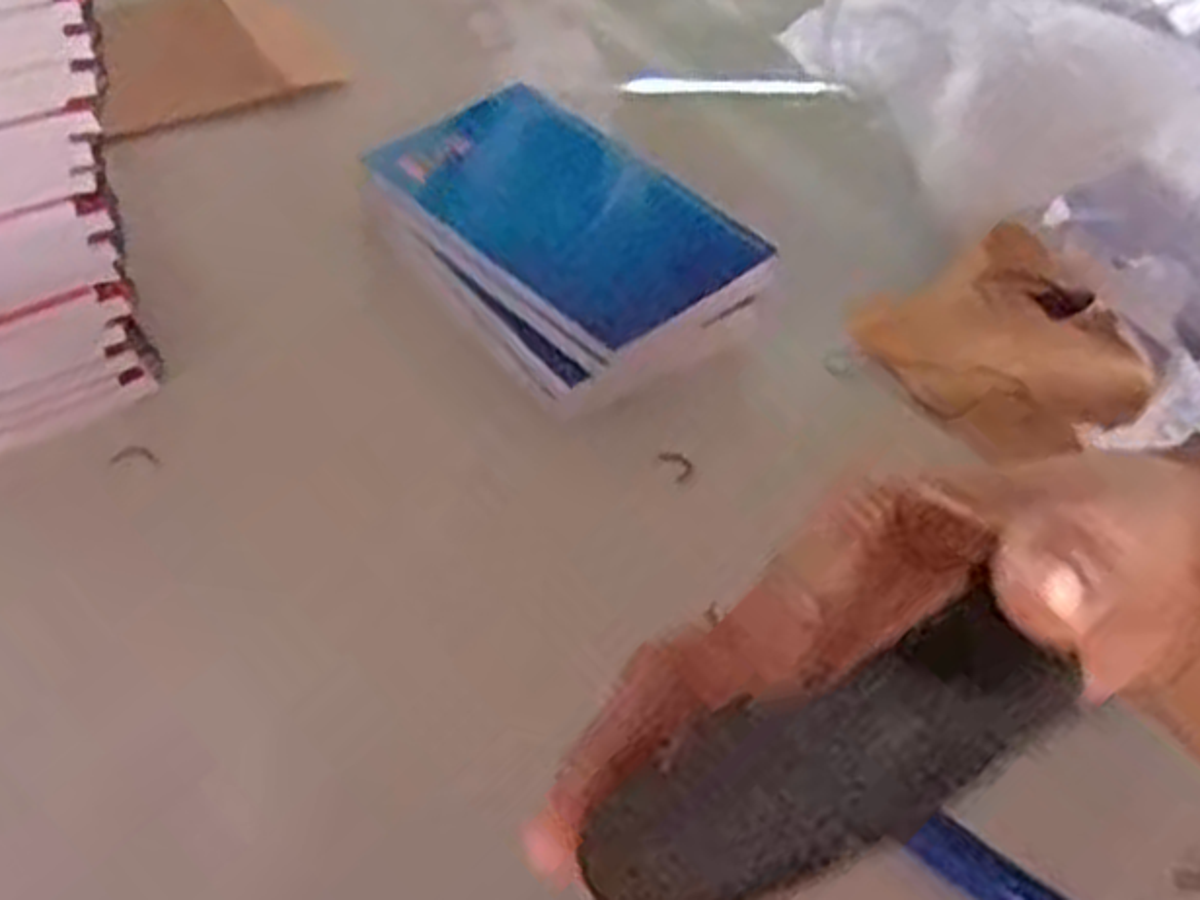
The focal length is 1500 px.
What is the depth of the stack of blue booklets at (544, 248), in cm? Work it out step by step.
Endpoints: (385, 144), (709, 355)
Physical span ≈ 13.5 cm
Apparent span = sqrt((709 - 385)^2 + (355 - 144)^2) = 387 px
Distance from the camera = focal length * physical span / apparent span = 1500 * 13.5 / 387 = 52.3 cm
